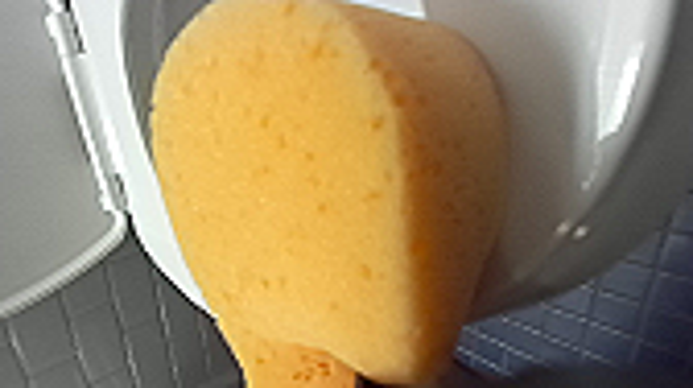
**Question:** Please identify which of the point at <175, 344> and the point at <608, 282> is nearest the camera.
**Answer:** the point at <608, 282>

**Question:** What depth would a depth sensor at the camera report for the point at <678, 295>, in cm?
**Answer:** about 43.4 centimetres

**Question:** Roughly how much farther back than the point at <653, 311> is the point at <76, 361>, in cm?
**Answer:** about 23.9 centimetres

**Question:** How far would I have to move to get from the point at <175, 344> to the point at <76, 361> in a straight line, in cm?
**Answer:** about 19.6 centimetres

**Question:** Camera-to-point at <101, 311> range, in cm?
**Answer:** about 71.1 centimetres

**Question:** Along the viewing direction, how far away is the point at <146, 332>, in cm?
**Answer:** about 78.5 centimetres

